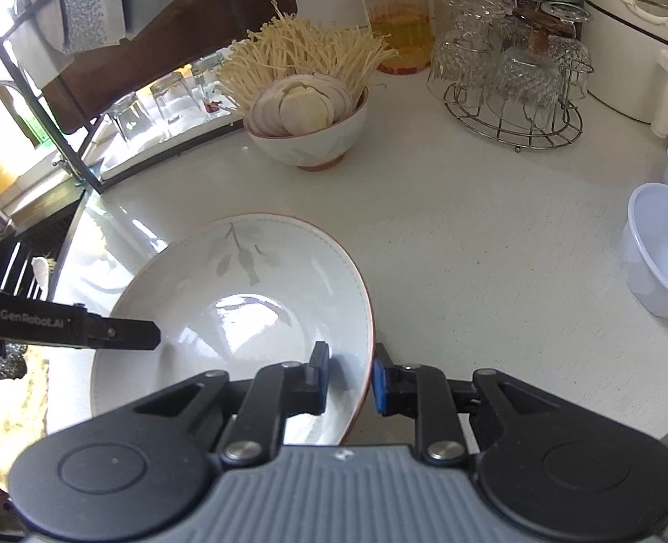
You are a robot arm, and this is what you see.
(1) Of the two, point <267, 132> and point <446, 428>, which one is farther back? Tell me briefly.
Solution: Point <267, 132> lies farther out.
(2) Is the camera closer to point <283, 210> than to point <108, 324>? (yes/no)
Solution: No
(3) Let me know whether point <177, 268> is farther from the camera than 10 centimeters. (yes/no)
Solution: Yes
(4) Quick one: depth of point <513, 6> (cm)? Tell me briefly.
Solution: It's roughly 24.5 centimeters from the lens.
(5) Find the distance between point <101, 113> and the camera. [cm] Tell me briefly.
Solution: 39.8 centimeters or so.
